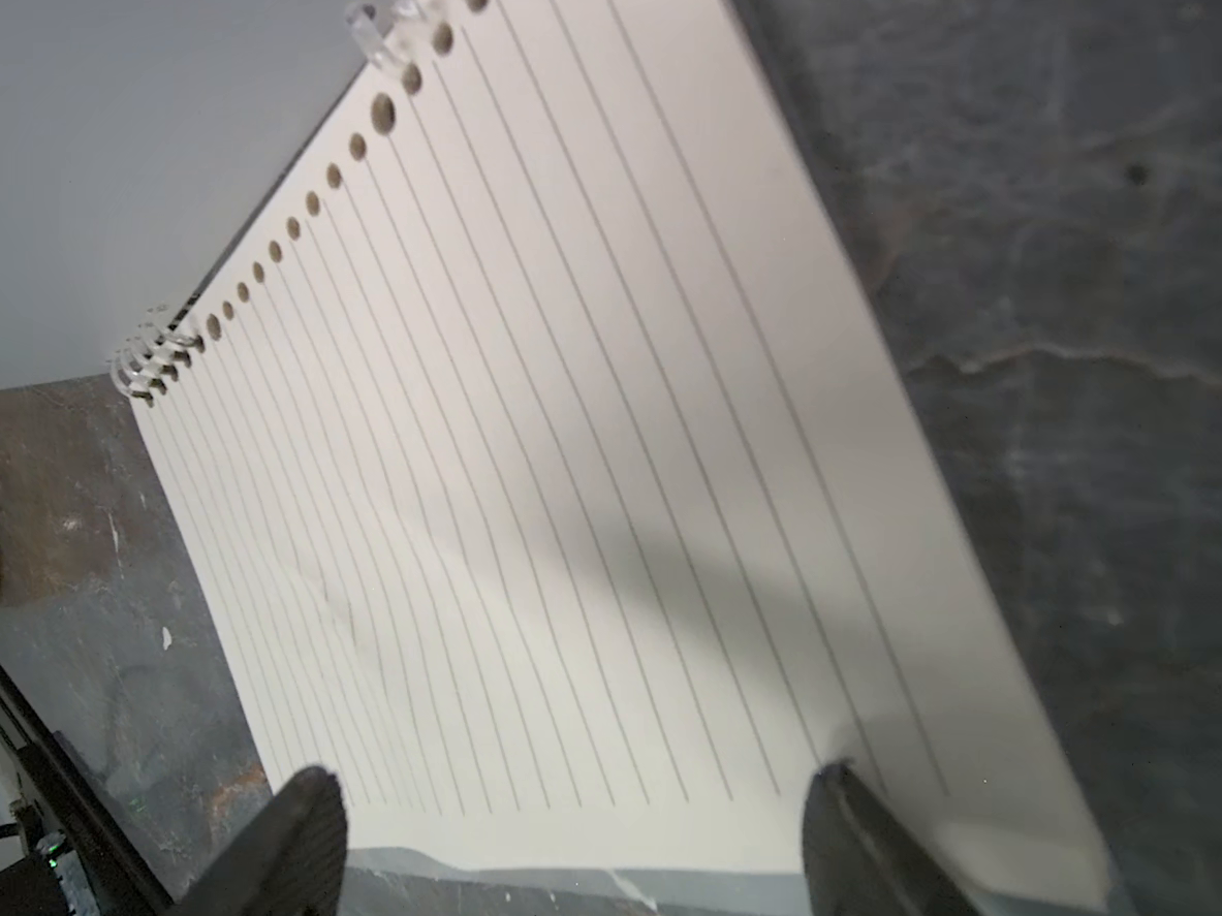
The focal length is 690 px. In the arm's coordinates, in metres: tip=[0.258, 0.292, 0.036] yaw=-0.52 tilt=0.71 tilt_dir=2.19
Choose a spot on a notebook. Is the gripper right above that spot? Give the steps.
Notebook: at (585, 556)
Where the gripper would land: (667, 713)
Error right in the picture: about -0.016 m
Error up in the picture: about 0.022 m
Picture right, in the arm's axes = (cos(yaw), sin(yaw)) = (cos(-0.52), sin(-0.52)) = (0.868, -0.497)
Picture up, in the arm's axes = (-sin(yaw), cos(yaw)) = (0.497, 0.868)
Move = error right * picture right + error up * picture up = -0.016 * (0.868, -0.497) + 0.022 * (0.497, 0.868) = (-0.003, 0.027) m
Target = tip + move = (0.258, 0.292) + (-0.003, 0.027) = (0.255, 0.319) m
Length of the move = sqrt((-0.003)^2 + 0.027^2) = 0.027 m
Lined up (within 0.02 m)? 0.027 >= 0.02, so no
